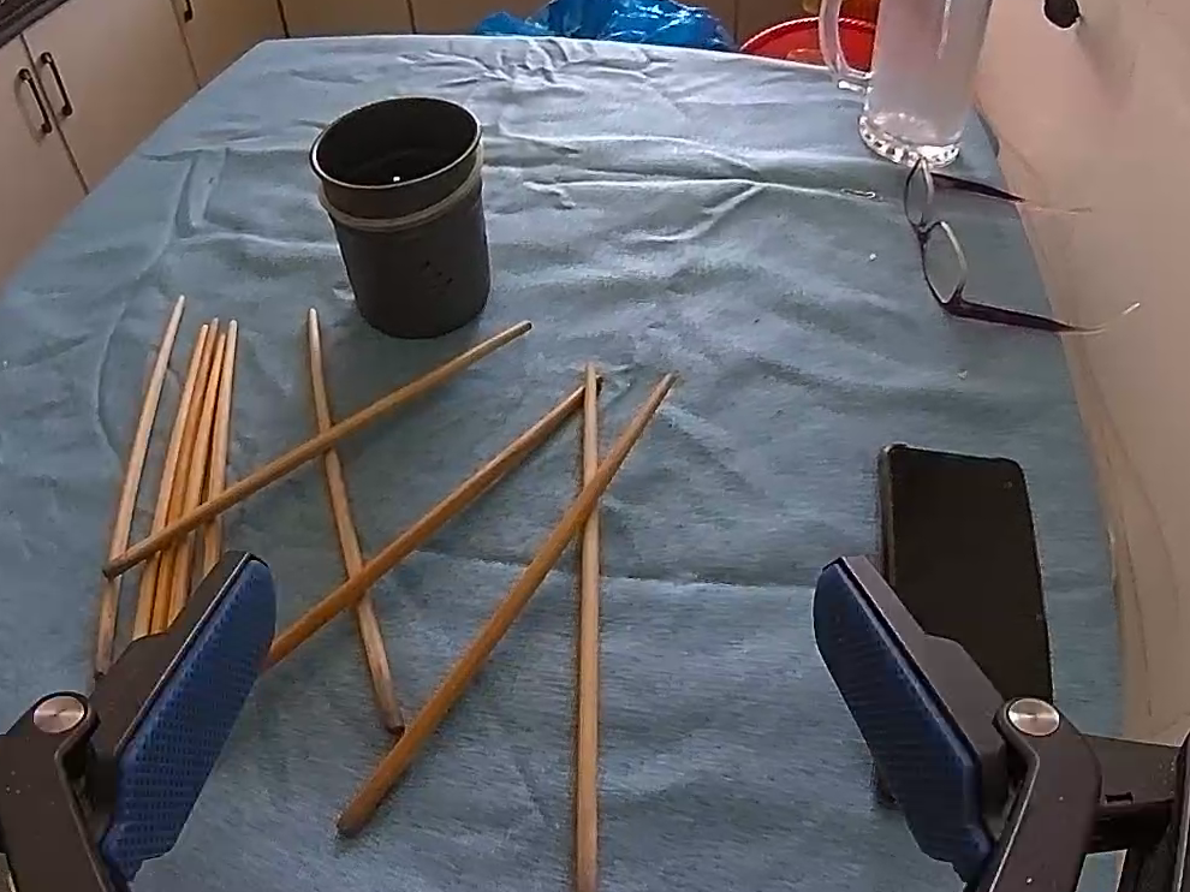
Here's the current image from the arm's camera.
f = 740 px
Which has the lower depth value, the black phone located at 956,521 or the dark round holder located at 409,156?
The black phone

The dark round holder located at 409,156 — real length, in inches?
4.9 inches

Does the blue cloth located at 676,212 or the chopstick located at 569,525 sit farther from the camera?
The blue cloth

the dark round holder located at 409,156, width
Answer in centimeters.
7.1 centimeters

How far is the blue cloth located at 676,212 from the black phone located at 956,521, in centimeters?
25.0 centimeters

